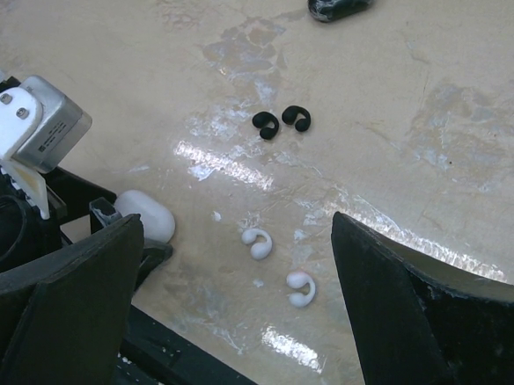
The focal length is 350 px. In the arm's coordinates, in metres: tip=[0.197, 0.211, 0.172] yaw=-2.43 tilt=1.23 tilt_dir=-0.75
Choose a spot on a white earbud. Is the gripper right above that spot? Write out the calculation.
White earbud: at (260, 250)
Where the gripper would land: (292, 259)
Error right in the picture ~ -0.022 m
Error up in the picture ~ 0.006 m
Picture right, in the arm's axes = (cos(yaw), sin(yaw)) = (cos(-2.43), sin(-2.43)) = (-0.757, -0.653)
Picture up, in the arm's axes = (-sin(yaw), cos(yaw)) = (0.653, -0.757)
Move = error right * picture right + error up * picture up = -0.022 * (-0.757, -0.653) + 0.006 * (0.653, -0.757) = (0.021, 0.010) m
New position = tip + move = (0.197, 0.211) + (0.021, 0.010) = (0.218, 0.221) m
Length of the move = sqrt(0.021**2 + 0.010**2) = 0.023 m
Lined up (within 0.02 m)? 0.023 >= 0.02, so no
